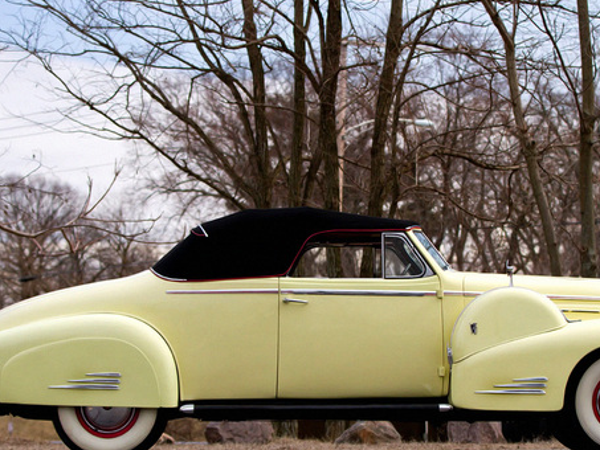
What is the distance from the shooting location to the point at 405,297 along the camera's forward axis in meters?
9.05

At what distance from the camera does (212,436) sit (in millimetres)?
18858

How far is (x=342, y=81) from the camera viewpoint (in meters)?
19.9

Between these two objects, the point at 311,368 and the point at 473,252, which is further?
the point at 473,252

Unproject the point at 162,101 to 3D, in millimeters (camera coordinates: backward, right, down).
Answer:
(-18538, -2296, -2065)

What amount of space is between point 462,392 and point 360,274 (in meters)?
2.79

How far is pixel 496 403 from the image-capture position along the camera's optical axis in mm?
8624

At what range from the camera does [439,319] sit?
29.7ft

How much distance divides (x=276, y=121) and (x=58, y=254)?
495 inches

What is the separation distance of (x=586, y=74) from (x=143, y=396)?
337 inches

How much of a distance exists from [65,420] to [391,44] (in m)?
8.72

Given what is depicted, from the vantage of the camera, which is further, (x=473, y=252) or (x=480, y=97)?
(x=473, y=252)

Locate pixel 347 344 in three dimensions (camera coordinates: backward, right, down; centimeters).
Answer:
(-893, 39, 97)

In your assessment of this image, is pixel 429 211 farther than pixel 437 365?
Yes

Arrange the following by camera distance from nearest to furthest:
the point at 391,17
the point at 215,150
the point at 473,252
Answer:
the point at 391,17
the point at 215,150
the point at 473,252

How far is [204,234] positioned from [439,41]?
954 centimetres

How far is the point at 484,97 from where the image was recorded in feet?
104

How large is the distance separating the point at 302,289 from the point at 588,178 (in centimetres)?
719

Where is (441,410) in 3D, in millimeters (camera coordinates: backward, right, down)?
(-8798, 1130, 1484)

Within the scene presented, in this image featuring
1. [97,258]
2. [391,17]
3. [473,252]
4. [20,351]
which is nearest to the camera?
[20,351]

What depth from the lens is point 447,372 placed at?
29.3ft

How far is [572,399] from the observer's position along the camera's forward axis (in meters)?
8.58

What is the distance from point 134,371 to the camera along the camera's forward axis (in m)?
8.71
